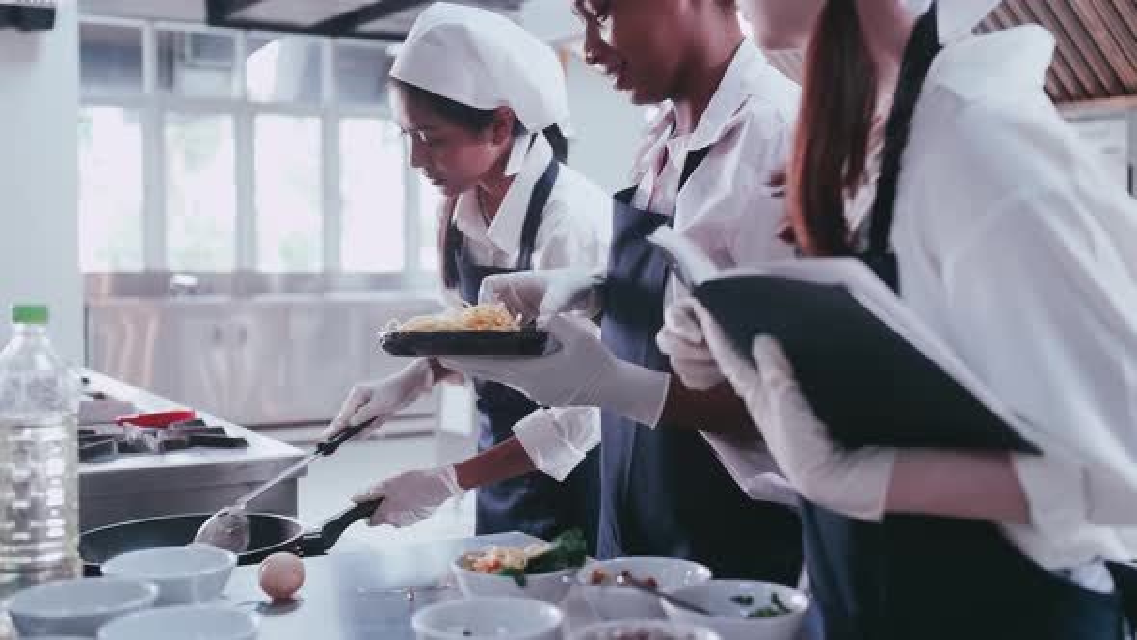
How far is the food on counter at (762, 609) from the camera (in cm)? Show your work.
Endpoints: (730, 598), (792, 611)
Physical size: about 7.1 cm
Size in pixels = sqrt((792 - 730)^2 + (611 - 598)^2) = 63 px
Focal length: about 1190 px
Depth = focal length * physical size / size in pixels = 1190 * 7.1 / 63 = 134.1 cm
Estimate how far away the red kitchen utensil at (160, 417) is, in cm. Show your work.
Endpoints: (115, 423), (196, 414)
Physical size: about 20.0 cm
Size in pixels = sqrt((196 - 115)^2 + (423 - 414)^2) = 81 px
Depth = focal length * physical size / size in pixels = 1190 * 20.0 / 81 = 293.8 cm
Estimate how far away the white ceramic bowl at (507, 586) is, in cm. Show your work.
Endpoints: (452, 571), (574, 583)
Physical size: about 14.9 cm
Size in pixels = sqrt((574 - 452)^2 + (583 - 571)^2) = 123 px
Depth = focal length * physical size / size in pixels = 1190 * 14.9 / 123 = 144.2 cm
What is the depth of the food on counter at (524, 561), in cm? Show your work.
Endpoints: (461, 565), (585, 536)
Physical size: about 16.0 cm
Size in pixels = sqrt((585 - 461)^2 + (565 - 536)^2) = 127 px
Depth = focal length * physical size / size in pixels = 1190 * 16.0 / 127 = 149.9 cm
